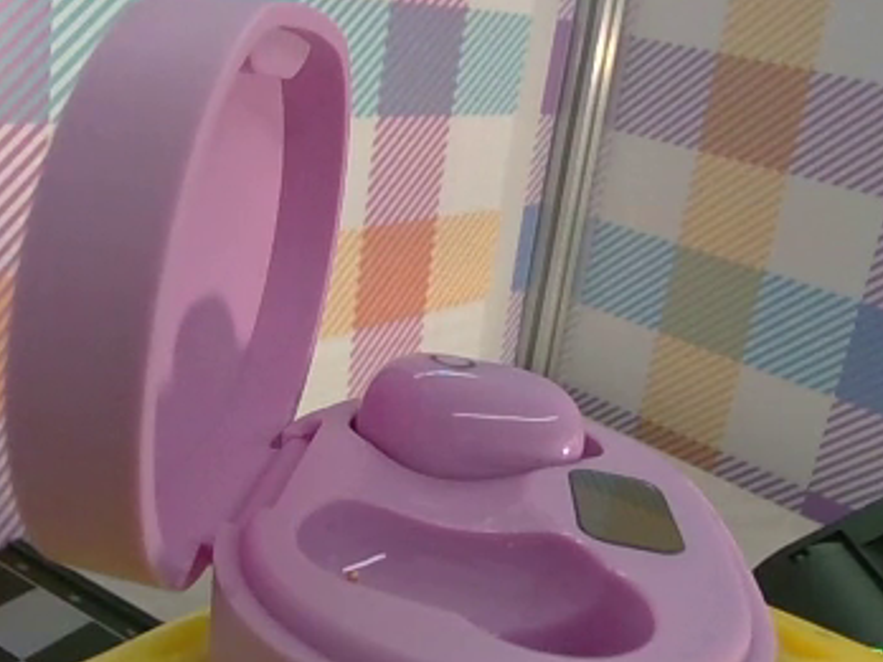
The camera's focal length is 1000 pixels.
* **d(the seated earbud at (457, 419), the pink charging case at (389, 648)):** 3.1 cm
* **est. length of the seated earbud:** 2.0 cm
